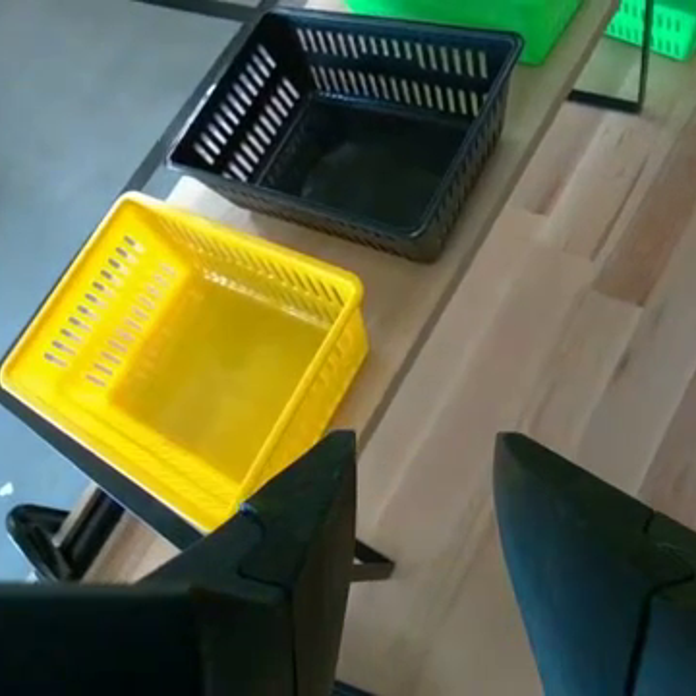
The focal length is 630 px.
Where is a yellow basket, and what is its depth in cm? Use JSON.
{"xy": [188, 356], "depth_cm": 34.7}
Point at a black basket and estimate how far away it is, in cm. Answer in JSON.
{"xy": [339, 136], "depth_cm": 38.2}
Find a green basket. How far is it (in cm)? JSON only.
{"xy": [677, 41], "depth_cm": 47.3}
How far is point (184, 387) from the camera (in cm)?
33.8
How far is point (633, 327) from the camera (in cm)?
42.0
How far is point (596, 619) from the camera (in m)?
0.07
